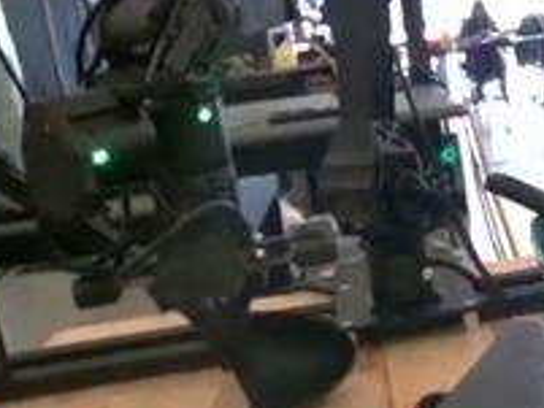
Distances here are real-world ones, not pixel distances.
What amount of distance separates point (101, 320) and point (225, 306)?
359mm

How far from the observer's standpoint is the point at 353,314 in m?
0.782

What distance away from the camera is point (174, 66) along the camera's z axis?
22.72 inches

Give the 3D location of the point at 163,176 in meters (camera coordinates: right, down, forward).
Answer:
(-0.065, -0.017, 0.595)

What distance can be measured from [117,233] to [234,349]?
158mm

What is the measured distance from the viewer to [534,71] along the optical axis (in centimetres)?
491.4

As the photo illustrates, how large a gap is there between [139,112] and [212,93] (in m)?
0.050

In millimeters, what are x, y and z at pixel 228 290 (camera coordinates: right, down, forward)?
(-26, 58, 611)

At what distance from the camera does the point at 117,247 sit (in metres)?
0.600

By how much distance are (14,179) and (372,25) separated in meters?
0.314

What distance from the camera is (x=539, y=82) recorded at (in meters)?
4.903

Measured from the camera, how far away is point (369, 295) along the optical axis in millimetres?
809

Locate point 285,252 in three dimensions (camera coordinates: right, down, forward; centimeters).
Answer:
(1.2, 3.4, 62.2)

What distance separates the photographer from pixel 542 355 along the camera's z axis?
0.087m

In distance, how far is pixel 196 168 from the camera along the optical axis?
596 mm

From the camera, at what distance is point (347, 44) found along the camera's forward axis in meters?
0.748

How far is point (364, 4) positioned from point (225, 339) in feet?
0.974

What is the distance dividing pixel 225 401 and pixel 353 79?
282 millimetres
